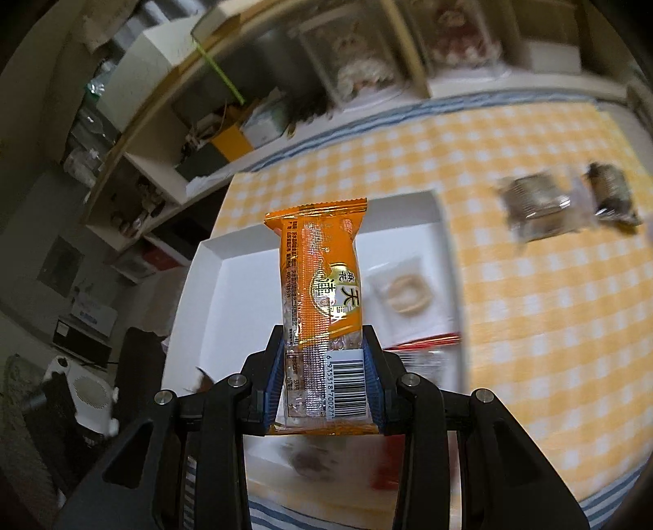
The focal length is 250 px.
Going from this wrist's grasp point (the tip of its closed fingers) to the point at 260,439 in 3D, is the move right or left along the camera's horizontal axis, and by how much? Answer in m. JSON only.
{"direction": "left", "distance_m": 0.065}

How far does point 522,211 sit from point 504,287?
77 millimetres

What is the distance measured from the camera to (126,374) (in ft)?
1.634

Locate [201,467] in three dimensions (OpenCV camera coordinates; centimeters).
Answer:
(-2.9, 4.8, 4.1)

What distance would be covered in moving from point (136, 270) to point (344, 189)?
138.5 cm

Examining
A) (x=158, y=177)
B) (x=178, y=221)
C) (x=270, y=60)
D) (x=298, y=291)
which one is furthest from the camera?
(x=178, y=221)

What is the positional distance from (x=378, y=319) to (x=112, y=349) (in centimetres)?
167.1

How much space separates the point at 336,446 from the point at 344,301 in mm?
160

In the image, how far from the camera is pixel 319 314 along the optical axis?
11.2cm

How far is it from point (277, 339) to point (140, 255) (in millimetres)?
1283

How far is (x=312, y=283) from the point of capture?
4.70 inches

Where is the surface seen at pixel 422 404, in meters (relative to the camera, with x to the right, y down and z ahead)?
(0.031, 0.041, 0.064)

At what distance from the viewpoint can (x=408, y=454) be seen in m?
0.050

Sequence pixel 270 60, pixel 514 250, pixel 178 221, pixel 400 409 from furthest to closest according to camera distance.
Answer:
1. pixel 178 221
2. pixel 270 60
3. pixel 514 250
4. pixel 400 409

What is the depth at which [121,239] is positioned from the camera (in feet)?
3.143

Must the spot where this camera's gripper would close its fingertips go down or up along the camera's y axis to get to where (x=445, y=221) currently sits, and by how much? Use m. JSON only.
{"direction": "up", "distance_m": 0.076}

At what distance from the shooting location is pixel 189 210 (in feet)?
2.330

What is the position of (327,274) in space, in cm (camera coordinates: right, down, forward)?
(0.3, 0.3, 12.1)

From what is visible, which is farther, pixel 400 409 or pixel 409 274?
pixel 409 274

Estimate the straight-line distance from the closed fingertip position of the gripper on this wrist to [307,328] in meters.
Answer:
0.022

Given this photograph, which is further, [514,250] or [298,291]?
[514,250]

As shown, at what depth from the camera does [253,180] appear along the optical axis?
0.444m

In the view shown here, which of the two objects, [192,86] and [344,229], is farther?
[192,86]

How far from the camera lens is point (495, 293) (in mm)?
192

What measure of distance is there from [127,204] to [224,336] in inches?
45.87

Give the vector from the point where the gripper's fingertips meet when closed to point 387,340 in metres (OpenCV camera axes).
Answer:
(0.059, 0.029, 0.088)

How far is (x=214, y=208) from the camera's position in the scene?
69.4cm
